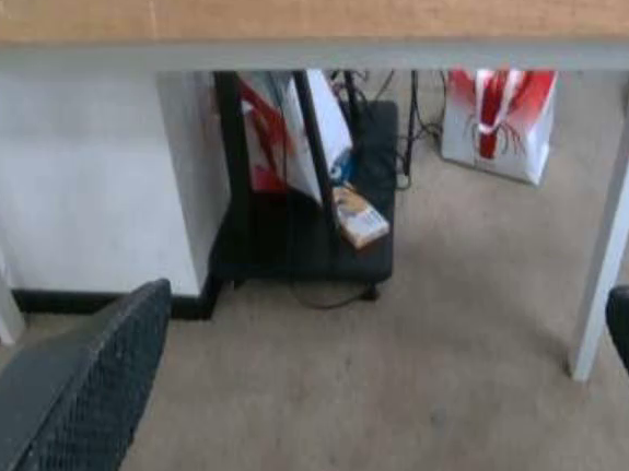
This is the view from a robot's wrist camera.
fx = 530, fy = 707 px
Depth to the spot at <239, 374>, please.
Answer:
The camera is 1.069 m from the spot at <239, 374>.
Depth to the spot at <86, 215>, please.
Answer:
The camera is 1.110 m from the spot at <86, 215>.
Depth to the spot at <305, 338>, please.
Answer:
The camera is 1.125 m from the spot at <305, 338>.
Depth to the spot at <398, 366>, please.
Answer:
The camera is 1.056 m from the spot at <398, 366>.
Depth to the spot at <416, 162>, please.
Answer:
The camera is 1.561 m from the spot at <416, 162>.
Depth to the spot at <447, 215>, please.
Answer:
The camera is 1.379 m from the spot at <447, 215>.
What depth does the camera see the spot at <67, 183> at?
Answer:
1.081 m.
